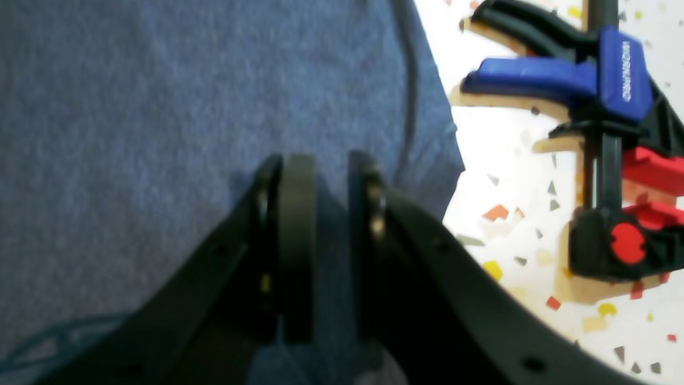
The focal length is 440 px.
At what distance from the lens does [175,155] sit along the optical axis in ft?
0.696

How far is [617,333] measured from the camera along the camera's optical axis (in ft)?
0.869

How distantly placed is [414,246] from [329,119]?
0.561 feet

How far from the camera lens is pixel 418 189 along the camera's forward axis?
9.83 inches

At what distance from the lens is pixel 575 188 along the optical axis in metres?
0.284

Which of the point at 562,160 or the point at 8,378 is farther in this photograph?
the point at 562,160

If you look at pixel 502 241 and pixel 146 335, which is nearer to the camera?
pixel 146 335

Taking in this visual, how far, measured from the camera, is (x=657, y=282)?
0.284 m

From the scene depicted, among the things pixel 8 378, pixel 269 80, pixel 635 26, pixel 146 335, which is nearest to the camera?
pixel 146 335

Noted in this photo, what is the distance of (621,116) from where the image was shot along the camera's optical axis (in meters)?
0.275

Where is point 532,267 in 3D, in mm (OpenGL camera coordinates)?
(110, -43, -259)

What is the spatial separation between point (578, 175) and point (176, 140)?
0.800ft

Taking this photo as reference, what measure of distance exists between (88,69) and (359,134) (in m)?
0.140

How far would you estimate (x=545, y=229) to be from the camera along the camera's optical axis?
26.9 centimetres

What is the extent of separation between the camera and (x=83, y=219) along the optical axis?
0.630 feet

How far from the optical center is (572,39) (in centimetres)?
28.5

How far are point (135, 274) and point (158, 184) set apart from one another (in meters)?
0.043

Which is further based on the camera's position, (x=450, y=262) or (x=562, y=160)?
(x=562, y=160)

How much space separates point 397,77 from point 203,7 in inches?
4.55

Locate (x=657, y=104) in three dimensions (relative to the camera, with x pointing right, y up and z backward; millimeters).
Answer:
(205, 57, -293)

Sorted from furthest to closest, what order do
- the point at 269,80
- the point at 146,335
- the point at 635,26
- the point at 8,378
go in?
the point at 635,26
the point at 269,80
the point at 8,378
the point at 146,335

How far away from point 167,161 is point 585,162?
0.839ft

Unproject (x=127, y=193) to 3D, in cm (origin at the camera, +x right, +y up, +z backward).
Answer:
(-9.9, -0.1, -20.0)
